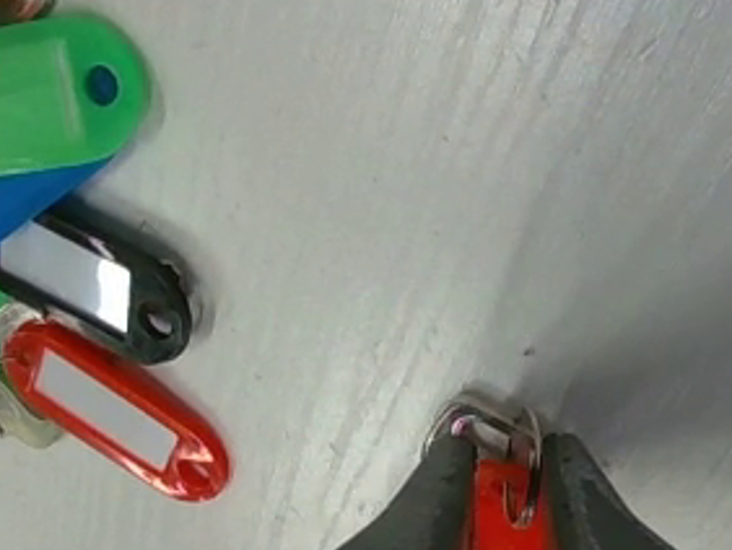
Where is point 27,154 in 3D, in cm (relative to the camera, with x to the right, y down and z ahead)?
(-5.1, -1.8, 16.6)

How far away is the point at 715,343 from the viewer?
129 mm

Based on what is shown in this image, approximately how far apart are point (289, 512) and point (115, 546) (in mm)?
58

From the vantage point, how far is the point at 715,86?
11.5 cm

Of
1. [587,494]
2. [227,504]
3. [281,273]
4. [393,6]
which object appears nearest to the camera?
[587,494]

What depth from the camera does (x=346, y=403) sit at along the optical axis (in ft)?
0.562

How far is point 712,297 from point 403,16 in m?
0.054

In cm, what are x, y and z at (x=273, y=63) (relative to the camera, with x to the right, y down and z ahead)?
(-1.2, -3.0, 14.8)

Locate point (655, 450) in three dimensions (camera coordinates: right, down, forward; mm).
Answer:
(42, 25, 141)

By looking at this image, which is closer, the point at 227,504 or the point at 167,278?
the point at 167,278

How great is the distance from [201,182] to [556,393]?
0.213ft

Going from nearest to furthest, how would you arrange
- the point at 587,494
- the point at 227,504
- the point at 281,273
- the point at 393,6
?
the point at 587,494
the point at 393,6
the point at 281,273
the point at 227,504

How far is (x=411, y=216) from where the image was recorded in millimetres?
147

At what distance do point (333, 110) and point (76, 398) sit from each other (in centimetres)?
9.0

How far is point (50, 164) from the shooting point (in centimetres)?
16.6

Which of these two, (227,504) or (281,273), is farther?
(227,504)

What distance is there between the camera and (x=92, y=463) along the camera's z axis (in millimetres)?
220

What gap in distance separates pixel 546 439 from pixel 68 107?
8.7cm

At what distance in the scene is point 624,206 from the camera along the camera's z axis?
12.7 cm

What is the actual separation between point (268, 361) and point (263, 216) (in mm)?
28

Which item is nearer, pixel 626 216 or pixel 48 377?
pixel 626 216

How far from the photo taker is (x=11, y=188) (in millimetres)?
175

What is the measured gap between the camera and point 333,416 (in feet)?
0.573
